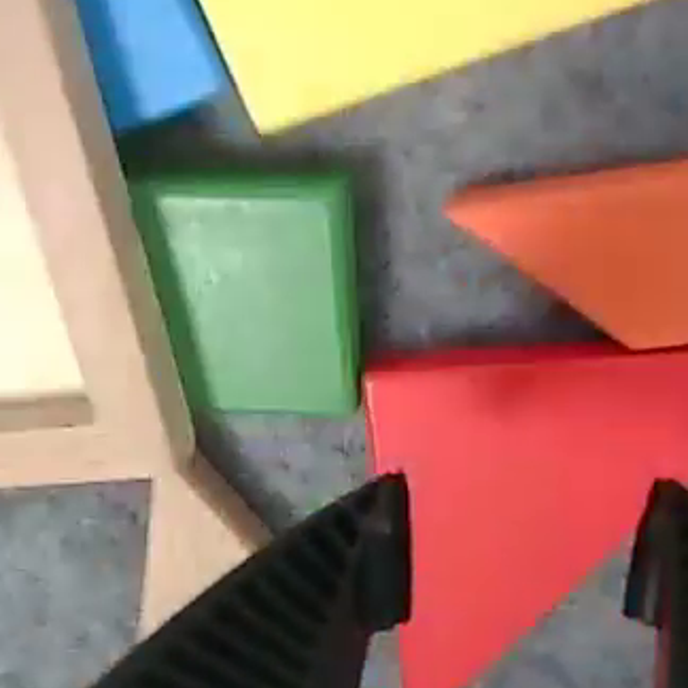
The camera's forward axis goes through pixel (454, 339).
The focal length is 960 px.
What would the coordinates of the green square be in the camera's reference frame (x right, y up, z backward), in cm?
(-2.9, 1.3, -13.5)
